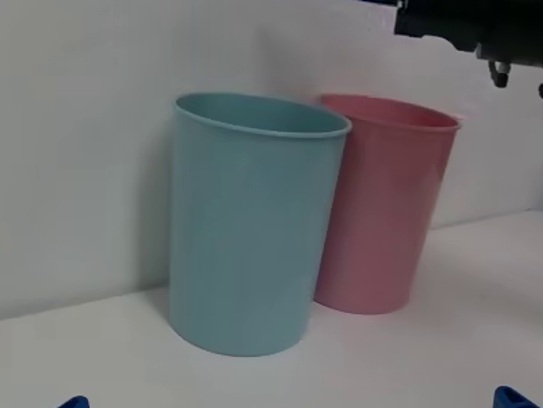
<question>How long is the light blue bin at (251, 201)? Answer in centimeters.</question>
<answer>26.5 centimeters.</answer>
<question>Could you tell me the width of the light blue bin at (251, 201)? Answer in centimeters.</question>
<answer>13.6 centimeters.</answer>
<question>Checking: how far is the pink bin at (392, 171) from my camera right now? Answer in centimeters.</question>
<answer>52.7 centimeters.</answer>
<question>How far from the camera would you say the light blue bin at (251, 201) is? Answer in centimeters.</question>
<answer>43.6 centimeters.</answer>
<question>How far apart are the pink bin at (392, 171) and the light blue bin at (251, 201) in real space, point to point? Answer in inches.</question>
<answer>6.4 inches.</answer>
